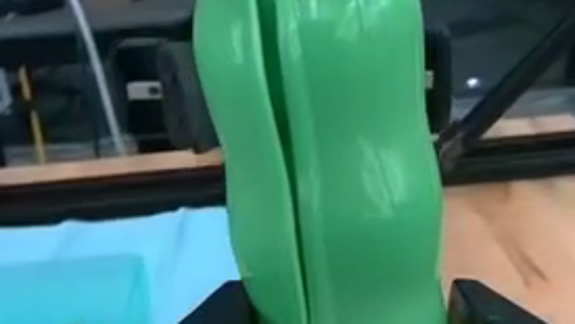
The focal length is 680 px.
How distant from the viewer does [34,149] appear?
2413 millimetres

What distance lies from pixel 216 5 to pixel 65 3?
103.0cm

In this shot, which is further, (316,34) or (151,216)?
(151,216)

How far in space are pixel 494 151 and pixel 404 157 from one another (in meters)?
0.639

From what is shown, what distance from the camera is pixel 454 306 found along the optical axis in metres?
0.099

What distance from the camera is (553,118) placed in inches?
30.68

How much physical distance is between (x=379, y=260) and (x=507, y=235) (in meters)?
0.515

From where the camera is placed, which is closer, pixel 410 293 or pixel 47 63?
pixel 410 293

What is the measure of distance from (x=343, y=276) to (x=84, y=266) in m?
0.411

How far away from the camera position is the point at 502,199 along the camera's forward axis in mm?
630

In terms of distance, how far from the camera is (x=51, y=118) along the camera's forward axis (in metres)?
2.399

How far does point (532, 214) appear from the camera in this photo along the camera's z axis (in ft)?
1.949

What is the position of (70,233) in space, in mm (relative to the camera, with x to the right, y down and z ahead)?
(-204, 67, 635)

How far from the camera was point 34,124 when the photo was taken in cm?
237.7

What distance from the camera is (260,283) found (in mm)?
89

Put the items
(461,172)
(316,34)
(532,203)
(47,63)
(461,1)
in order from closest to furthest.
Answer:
(316,34)
(532,203)
(461,172)
(47,63)
(461,1)

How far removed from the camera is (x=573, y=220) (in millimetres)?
579

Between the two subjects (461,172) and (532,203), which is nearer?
(532,203)

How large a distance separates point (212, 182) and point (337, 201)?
2.002 ft

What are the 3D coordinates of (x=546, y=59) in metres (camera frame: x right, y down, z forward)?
(0.237, -0.093, 0.620)

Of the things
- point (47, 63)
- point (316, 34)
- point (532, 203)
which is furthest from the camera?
point (47, 63)

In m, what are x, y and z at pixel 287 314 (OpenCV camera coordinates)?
(0.000, 0.020, 0.087)
